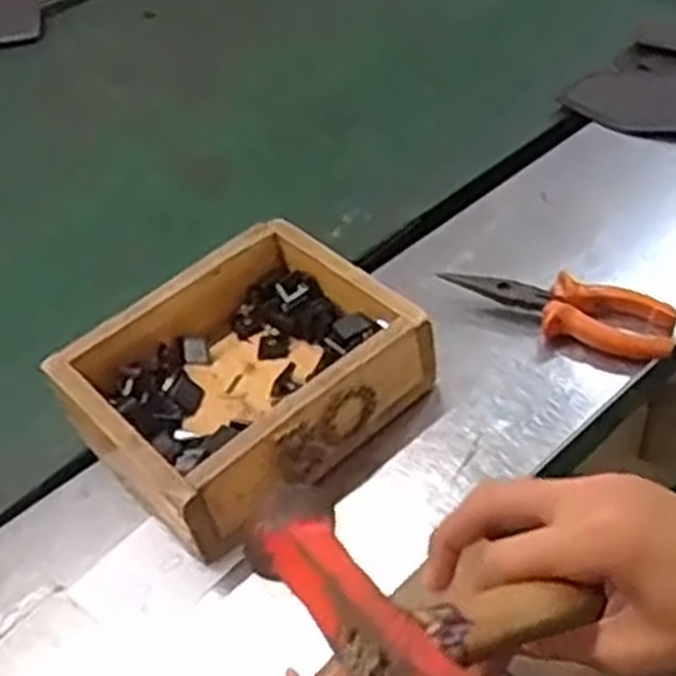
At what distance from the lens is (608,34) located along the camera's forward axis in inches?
33.20

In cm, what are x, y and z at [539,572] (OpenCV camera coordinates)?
(7.4, 8.6, 33.6)

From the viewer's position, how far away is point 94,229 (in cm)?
75.8

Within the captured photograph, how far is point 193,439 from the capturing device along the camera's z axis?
536 millimetres

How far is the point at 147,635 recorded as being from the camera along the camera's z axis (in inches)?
19.48

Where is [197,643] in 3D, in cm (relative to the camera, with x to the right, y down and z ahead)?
(-7.1, 15.6, 48.7)

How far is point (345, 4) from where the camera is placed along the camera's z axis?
38.11 inches

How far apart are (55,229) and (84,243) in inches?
1.21

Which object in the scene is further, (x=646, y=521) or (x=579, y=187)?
(x=579, y=187)

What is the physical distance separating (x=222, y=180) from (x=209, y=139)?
6.7 cm

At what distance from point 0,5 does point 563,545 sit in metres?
0.917

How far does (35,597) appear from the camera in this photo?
514mm

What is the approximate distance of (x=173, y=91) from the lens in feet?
2.953

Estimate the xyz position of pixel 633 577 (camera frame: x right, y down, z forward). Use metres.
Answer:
(0.107, 0.086, 0.328)

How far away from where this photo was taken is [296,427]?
0.502 m

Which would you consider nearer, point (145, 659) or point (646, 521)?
point (646, 521)

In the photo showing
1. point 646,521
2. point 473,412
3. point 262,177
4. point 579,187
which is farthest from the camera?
point 262,177

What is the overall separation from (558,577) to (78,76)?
2.454ft

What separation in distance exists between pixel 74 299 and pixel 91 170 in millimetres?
150

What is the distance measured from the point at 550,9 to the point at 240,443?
61.9 cm

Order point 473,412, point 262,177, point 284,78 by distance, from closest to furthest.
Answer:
1. point 473,412
2. point 262,177
3. point 284,78

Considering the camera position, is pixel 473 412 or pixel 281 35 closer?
pixel 473 412

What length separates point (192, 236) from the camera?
747 mm
